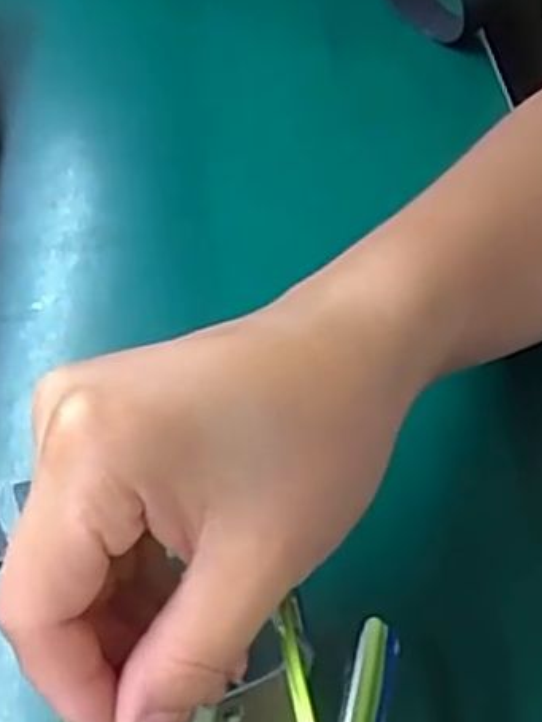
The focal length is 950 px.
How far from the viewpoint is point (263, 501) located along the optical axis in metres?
0.189

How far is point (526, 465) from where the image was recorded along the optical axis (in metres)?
0.289

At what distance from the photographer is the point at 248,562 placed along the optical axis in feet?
0.615

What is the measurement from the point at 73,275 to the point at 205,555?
8.13 inches

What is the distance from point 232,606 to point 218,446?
0.032 meters

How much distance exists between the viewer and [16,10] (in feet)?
1.694

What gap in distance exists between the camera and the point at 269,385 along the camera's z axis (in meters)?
0.191

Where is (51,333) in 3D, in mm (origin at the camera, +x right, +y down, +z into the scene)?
(-81, -10, 351)

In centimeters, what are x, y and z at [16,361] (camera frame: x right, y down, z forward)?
(-9.1, 0.0, 34.0)

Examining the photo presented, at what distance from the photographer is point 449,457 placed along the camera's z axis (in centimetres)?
28.6

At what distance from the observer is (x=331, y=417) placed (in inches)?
7.79

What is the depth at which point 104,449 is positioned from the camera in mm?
176

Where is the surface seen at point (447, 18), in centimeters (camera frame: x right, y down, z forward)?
(8.4, -16.3, 45.4)

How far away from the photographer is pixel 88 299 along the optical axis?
367 millimetres
